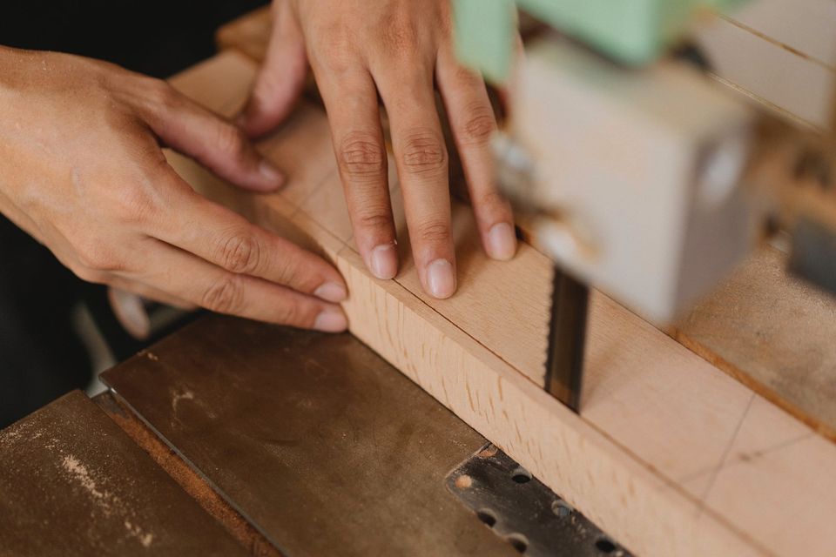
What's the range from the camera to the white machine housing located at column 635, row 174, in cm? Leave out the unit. 41.9
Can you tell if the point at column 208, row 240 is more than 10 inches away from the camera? Yes
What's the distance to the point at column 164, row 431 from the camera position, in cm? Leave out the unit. 59.7
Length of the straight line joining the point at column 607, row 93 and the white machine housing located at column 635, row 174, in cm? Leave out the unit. 2.7
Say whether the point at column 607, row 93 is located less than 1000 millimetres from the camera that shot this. Yes
